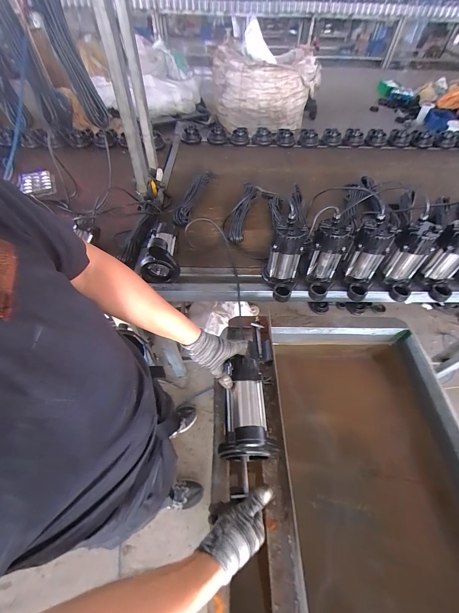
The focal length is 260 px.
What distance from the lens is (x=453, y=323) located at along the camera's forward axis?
1642 mm

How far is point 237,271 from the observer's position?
0.88 m

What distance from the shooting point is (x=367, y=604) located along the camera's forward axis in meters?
0.54

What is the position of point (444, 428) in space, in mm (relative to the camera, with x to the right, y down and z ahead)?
(532, 301, 631)

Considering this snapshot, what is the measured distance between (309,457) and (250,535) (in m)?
0.39

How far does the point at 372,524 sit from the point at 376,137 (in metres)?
1.68

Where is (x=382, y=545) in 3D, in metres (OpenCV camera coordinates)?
(0.351, 0.547, 0.586)

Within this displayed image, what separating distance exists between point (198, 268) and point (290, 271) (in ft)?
1.03

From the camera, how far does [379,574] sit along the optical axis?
0.56m

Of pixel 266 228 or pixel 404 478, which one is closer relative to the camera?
pixel 404 478

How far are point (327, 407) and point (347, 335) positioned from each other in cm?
22.8

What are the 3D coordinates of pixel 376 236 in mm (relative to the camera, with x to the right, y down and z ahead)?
(401, -192, 699)

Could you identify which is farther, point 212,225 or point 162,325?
point 212,225

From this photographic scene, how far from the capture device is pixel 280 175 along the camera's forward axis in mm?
1281

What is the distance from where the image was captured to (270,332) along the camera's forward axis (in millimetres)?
735

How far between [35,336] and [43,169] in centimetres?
134.1

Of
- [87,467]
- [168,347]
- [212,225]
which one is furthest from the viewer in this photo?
[168,347]

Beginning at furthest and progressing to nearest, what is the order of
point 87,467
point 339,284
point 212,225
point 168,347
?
point 168,347
point 212,225
point 339,284
point 87,467

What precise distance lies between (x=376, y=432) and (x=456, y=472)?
16.8cm

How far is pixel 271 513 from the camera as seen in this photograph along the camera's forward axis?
499 mm

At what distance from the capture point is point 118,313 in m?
0.47

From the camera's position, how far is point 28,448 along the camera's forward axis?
20.9cm
